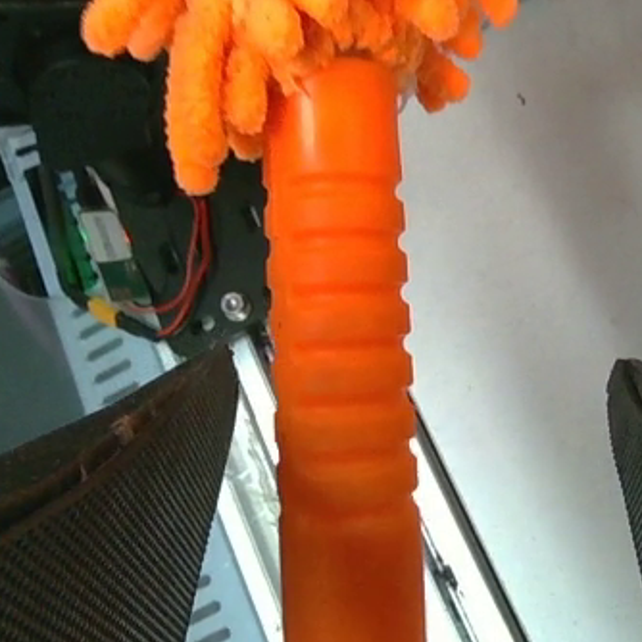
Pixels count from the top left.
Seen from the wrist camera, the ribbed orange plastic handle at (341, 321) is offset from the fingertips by 0.013m left.
